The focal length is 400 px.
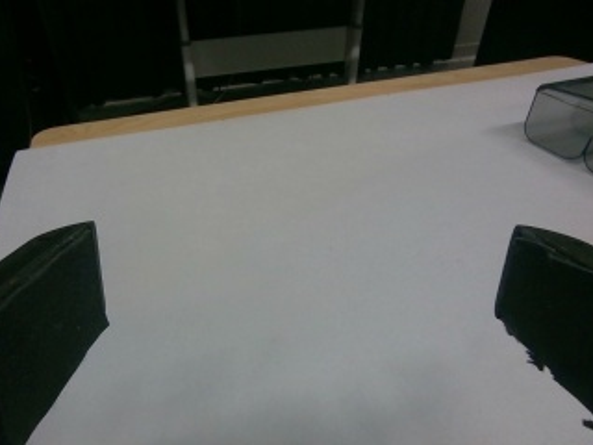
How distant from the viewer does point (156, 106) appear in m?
1.995

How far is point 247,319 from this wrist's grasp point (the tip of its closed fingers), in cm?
11.2

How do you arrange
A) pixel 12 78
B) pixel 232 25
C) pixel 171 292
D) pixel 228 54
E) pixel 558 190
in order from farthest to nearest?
pixel 232 25
pixel 228 54
pixel 12 78
pixel 558 190
pixel 171 292

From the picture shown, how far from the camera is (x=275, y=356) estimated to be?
19.7 cm

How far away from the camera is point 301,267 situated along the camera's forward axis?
0.247 meters

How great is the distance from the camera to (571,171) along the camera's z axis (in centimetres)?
35.0

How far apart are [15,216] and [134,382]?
0.594 ft

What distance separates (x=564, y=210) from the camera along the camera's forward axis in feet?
0.999

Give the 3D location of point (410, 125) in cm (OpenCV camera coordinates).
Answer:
(11.3, -9.8, 41.6)

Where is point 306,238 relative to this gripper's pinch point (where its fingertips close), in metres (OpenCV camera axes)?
(0.007, 0.003, 0.156)

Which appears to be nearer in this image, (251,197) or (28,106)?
(251,197)

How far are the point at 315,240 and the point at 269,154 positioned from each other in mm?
122

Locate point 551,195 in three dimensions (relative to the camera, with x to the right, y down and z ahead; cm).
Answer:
(19.1, -2.0, 31.9)

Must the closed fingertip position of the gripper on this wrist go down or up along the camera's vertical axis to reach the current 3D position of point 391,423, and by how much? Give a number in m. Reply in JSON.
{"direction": "down", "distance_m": 0.078}

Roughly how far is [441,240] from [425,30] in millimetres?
2611

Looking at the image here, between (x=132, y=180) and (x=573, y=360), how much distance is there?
311 mm

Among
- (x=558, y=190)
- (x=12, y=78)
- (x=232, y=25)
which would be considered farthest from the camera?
(x=232, y=25)

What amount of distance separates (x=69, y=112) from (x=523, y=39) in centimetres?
158.5

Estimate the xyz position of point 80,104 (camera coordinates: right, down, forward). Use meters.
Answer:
(-1.103, -0.602, 1.960)

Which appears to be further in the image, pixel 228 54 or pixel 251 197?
pixel 228 54

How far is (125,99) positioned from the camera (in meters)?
2.033

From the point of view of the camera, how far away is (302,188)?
0.317 m

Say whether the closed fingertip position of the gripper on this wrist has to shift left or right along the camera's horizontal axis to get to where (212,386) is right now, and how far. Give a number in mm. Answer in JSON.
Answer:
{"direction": "left", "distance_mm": 38}

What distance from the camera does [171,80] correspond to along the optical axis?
6.812ft

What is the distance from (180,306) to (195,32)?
1.795 m

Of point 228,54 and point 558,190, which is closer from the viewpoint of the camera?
point 558,190

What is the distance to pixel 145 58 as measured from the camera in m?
1.961
